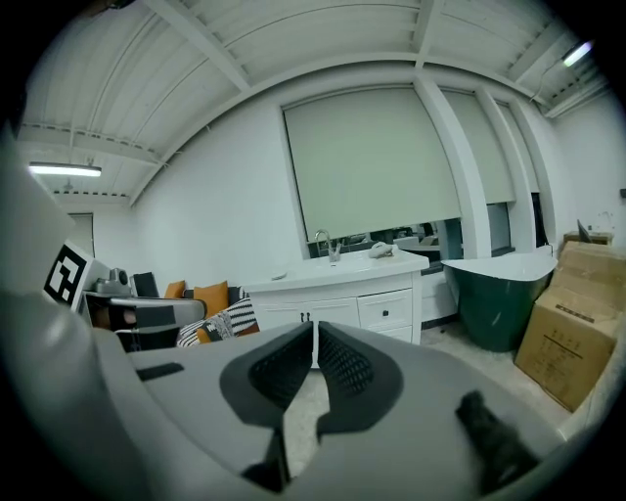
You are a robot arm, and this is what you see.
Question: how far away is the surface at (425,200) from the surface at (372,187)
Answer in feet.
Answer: 1.8 feet.

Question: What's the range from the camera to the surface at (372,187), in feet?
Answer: 4.2 feet.

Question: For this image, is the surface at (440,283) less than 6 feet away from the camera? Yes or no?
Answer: Yes.

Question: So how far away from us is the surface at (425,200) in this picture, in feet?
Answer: 3.8 feet.

